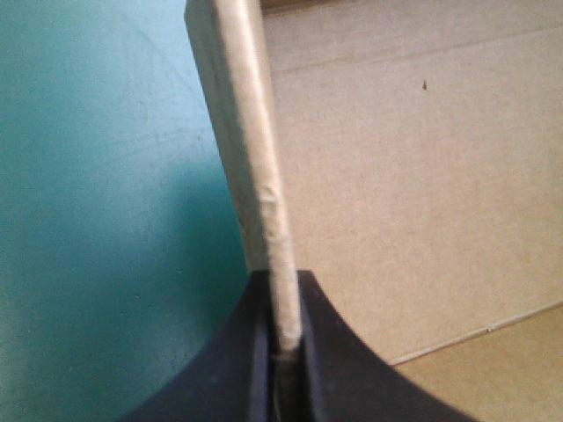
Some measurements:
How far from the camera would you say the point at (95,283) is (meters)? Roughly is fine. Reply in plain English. In camera coordinates, the point at (95,283) has a depth of 0.28 m.
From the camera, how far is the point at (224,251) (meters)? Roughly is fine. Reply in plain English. In this image, the depth of the point at (224,251) is roughly 0.30 m.
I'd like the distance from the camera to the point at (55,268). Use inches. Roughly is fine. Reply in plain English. The point at (55,268) lies at roughly 11 in from the camera.
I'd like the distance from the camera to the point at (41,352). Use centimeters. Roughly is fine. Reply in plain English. The point at (41,352) lies at roughly 27 cm from the camera.
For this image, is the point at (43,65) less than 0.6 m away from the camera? Yes.
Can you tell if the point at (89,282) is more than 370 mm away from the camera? No.
